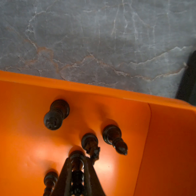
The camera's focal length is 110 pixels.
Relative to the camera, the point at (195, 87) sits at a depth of 12.4 centimetres.
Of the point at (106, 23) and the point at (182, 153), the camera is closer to the point at (182, 153).
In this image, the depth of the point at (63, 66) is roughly 10.8 centimetres.
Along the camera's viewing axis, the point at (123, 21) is 11.6 centimetres out.
